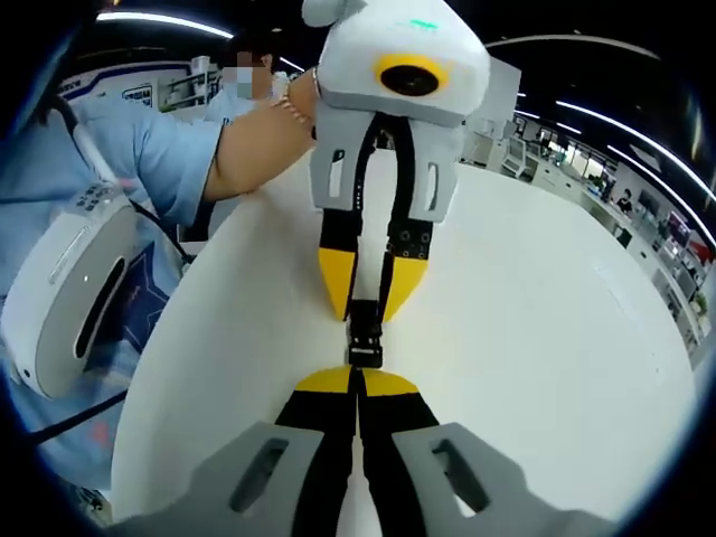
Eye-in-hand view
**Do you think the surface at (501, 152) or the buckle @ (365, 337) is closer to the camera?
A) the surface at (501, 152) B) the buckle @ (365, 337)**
B)

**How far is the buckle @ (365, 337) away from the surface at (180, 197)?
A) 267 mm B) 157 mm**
A)

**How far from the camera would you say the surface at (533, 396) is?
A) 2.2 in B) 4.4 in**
B)

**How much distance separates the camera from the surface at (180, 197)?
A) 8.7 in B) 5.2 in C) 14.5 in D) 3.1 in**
A)

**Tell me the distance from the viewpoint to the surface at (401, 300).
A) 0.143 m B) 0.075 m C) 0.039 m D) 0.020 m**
A)

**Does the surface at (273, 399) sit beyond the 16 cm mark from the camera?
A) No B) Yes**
A)

